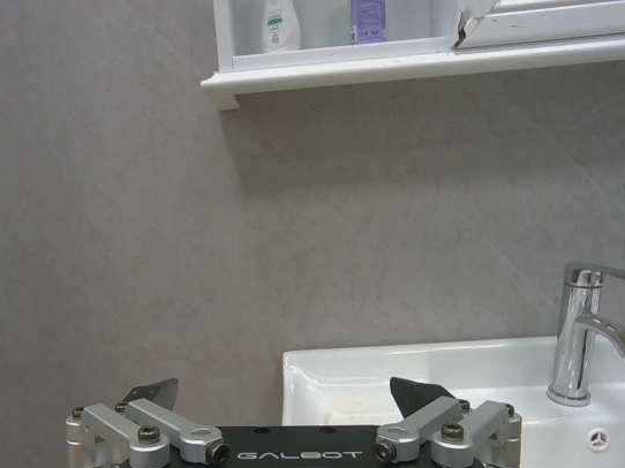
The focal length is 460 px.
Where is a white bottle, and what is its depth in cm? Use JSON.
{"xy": [280, 28], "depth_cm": 54.1}
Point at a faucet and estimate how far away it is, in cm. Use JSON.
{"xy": [580, 322], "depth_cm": 58.3}
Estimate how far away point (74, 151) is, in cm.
66.9
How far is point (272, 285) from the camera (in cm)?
69.3
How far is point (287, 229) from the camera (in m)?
0.68
